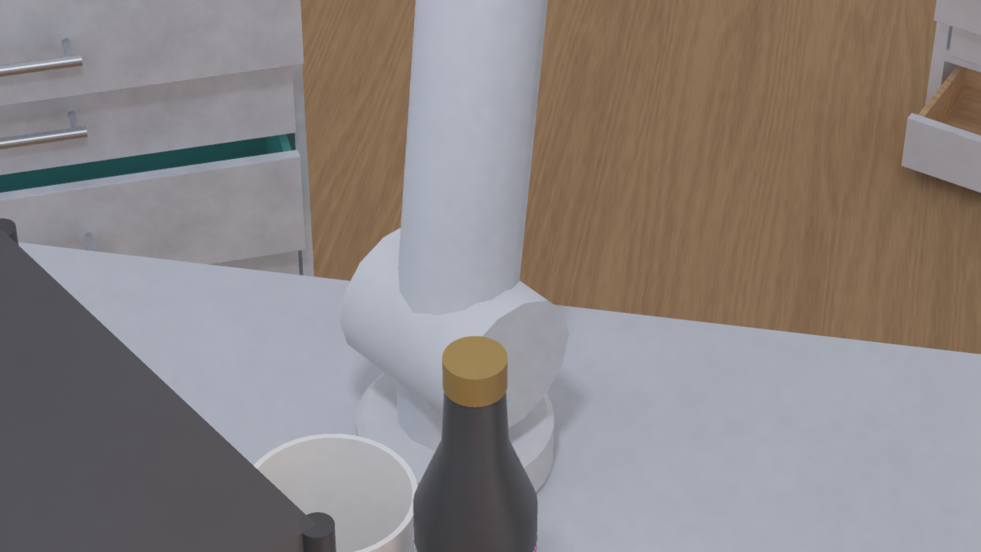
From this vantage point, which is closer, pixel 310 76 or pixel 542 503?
pixel 542 503

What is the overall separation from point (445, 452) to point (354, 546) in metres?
0.165

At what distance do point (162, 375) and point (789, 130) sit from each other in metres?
1.700

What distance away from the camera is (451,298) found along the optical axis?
130.8 centimetres

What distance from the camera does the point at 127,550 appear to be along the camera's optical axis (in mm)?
936

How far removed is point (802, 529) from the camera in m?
1.378

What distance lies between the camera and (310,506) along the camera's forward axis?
4.250ft

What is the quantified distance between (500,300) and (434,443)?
0.345 feet

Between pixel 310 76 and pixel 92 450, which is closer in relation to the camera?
pixel 92 450

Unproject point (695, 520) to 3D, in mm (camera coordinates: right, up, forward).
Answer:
(114, -136, 1384)

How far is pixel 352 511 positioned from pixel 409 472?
59mm

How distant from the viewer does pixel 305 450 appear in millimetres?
1276

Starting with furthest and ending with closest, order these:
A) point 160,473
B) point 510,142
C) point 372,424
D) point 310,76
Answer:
point 310,76, point 372,424, point 510,142, point 160,473

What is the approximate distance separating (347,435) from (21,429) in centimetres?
31.1

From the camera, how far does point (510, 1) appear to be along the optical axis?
3.958 feet

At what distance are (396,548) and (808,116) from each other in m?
1.936

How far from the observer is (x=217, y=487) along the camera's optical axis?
3.156 feet

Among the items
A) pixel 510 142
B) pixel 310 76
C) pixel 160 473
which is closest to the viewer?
pixel 160 473

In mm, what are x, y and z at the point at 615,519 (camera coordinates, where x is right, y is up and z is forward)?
(69, -135, 1384)

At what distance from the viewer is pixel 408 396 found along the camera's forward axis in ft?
4.477

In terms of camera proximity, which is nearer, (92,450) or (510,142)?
(92,450)

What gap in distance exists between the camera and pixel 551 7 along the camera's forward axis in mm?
3271

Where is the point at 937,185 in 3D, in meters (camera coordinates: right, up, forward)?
(0.534, 0.108, 2.979)
